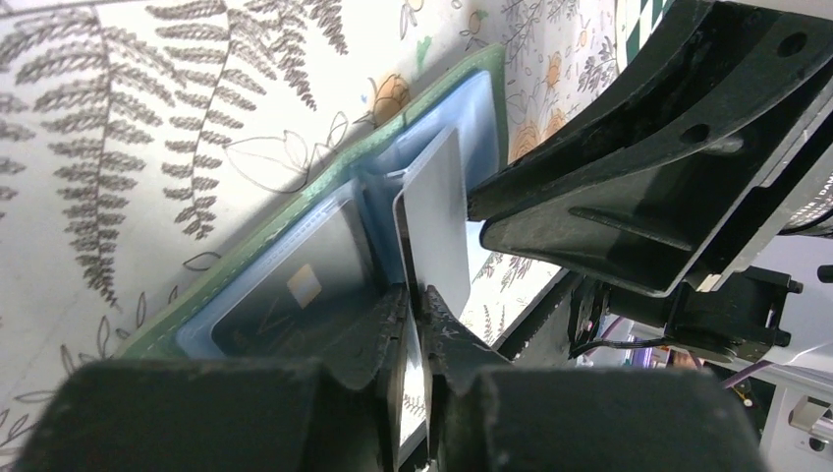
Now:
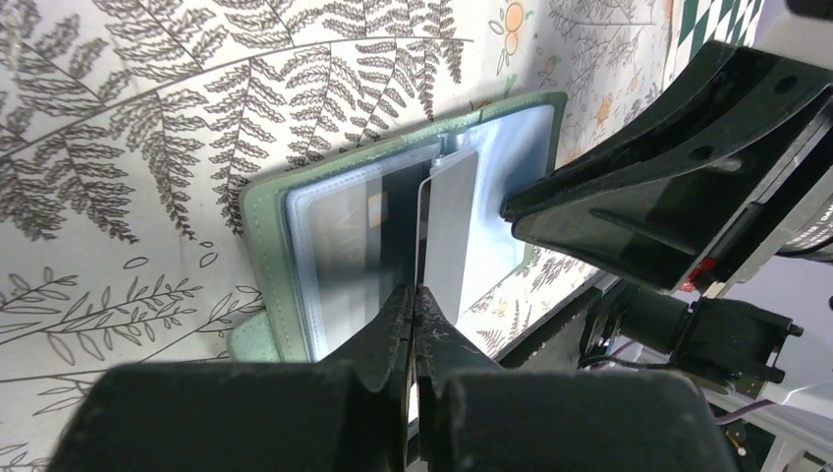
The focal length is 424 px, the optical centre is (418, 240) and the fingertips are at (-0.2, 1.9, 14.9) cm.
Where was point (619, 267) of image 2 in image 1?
[605, 271]
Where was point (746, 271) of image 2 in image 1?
[743, 260]
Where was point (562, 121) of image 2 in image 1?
[504, 90]
